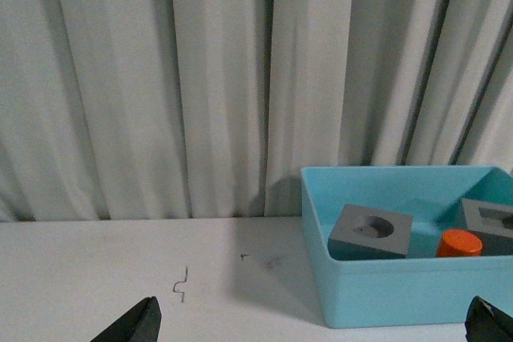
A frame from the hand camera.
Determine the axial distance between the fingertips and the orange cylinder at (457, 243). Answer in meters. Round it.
0.28 meters forward.
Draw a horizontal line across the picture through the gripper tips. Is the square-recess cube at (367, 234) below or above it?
In the picture, the square-recess cube at (367, 234) is above the gripper tips.
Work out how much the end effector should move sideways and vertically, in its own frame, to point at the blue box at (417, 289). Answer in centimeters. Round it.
To line the gripper up with the blue box at (417, 289) in its own frame, it should move 15 centimeters right and 19 centimeters down.
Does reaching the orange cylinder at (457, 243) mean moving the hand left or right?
For the orange cylinder at (457, 243), it's right.
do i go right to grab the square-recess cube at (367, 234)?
yes
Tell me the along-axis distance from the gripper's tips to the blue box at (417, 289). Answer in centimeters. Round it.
I'd say 23 centimeters.
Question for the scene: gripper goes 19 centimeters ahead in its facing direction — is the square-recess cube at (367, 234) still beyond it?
yes
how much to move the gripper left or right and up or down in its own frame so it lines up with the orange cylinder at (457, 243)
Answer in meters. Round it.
To line the gripper up with the orange cylinder at (457, 243) in its own frame, it should move 0.20 meters right and 0.17 meters down.
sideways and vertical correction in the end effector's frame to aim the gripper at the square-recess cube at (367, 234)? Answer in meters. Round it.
The gripper should go 0.11 meters right and 0.18 meters down.
